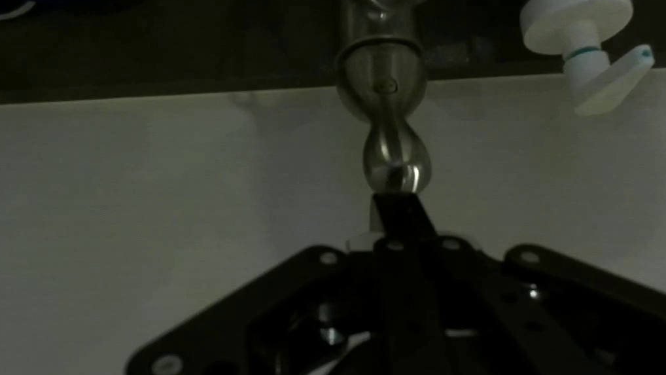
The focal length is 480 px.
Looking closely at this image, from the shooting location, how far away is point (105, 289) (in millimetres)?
350

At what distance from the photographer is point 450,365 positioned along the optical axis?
0.078 meters

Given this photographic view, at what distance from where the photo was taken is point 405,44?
0.251 m

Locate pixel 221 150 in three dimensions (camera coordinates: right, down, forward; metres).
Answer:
(-0.086, -0.029, 0.365)

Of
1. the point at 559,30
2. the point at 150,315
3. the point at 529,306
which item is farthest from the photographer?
the point at 150,315

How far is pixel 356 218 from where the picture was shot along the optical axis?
356mm

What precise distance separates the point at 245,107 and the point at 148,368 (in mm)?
303

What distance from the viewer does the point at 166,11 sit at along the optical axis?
14.54 inches

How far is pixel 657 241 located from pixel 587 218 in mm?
49

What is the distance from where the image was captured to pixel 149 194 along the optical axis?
36.0cm

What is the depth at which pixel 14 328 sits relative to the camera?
0.344m

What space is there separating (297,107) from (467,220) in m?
0.152

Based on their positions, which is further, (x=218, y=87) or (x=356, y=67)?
(x=218, y=87)

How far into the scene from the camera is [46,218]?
0.357 metres

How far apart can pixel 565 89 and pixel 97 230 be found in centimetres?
36.9

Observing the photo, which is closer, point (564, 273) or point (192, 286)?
point (564, 273)

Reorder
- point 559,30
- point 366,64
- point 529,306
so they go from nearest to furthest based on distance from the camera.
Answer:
point 529,306
point 366,64
point 559,30

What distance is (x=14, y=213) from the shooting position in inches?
14.05

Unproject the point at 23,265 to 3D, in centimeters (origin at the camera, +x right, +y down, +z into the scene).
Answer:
(-23.2, 5.8, 35.1)

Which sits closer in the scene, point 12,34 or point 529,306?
point 529,306

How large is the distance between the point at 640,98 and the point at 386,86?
0.795 ft

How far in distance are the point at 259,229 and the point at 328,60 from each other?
13.9cm

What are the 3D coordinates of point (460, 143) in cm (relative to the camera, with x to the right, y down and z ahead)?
(9.6, -3.3, 36.5)
